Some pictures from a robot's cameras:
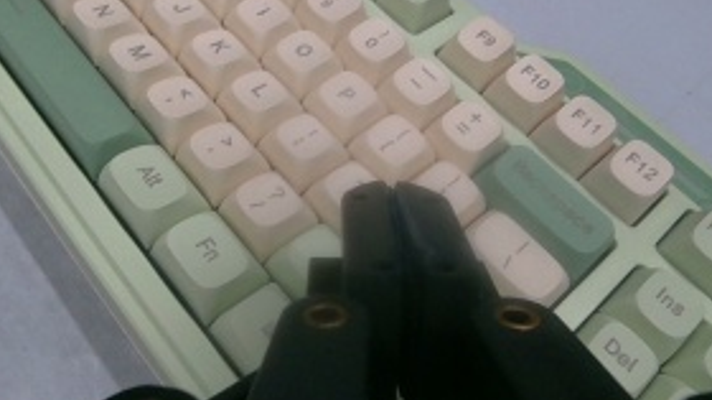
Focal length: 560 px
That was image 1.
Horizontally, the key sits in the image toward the left.
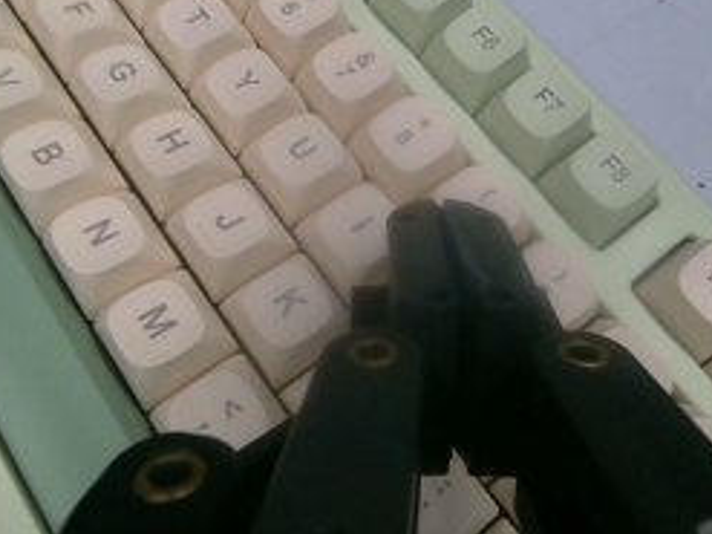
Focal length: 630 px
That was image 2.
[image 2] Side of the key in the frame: left.
